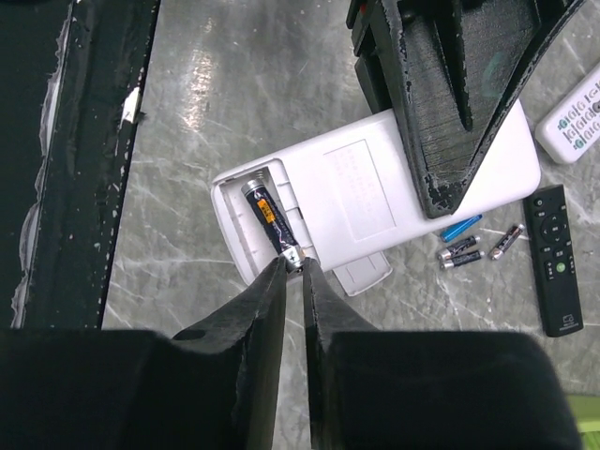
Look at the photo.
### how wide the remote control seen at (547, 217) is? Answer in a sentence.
To fit around the remote control seen at (547, 217), the fingers should spread 3.9cm.

